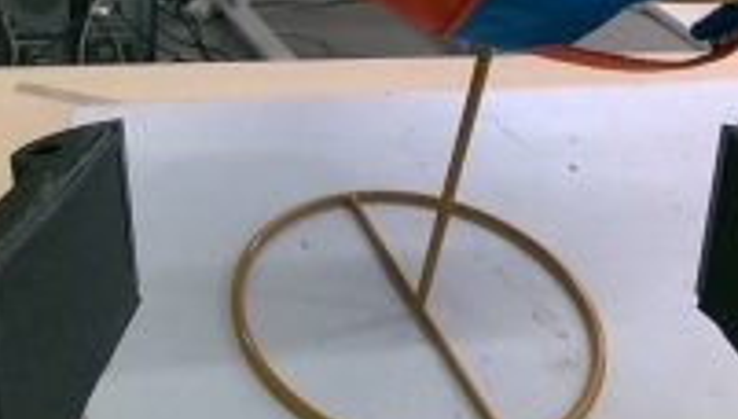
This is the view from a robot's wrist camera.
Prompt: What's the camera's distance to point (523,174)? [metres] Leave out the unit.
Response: 0.459

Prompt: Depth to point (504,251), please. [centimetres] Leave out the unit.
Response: 39.7

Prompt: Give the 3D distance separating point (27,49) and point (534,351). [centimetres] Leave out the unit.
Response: 141.3

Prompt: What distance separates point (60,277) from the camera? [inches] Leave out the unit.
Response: 3.1

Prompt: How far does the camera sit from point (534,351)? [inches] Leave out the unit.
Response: 13.6

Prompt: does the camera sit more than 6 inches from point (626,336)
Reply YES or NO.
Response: YES

